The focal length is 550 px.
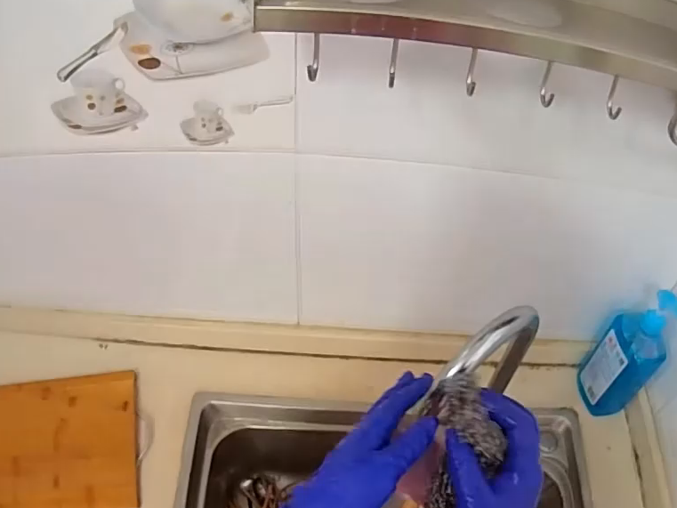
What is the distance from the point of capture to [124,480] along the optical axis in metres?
0.706

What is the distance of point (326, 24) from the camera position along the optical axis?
0.351m

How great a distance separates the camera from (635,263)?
0.713 m

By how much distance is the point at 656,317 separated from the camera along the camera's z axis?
0.678m

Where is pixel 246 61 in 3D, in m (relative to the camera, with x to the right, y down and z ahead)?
(-0.096, -0.198, 0.536)

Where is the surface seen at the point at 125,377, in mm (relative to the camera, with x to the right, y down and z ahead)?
(-343, 189, 813)

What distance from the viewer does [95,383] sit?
804 millimetres

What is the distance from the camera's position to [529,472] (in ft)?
1.156

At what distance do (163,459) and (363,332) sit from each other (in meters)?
0.371

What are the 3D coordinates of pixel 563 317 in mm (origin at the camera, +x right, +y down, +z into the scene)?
(358, 96, 818)

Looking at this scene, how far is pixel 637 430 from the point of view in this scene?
2.510 ft

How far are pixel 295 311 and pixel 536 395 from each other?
0.451 m

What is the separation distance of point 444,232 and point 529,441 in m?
0.378

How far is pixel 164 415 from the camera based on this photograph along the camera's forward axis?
2.560ft

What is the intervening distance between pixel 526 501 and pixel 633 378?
19.66 inches

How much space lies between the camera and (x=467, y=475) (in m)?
0.358
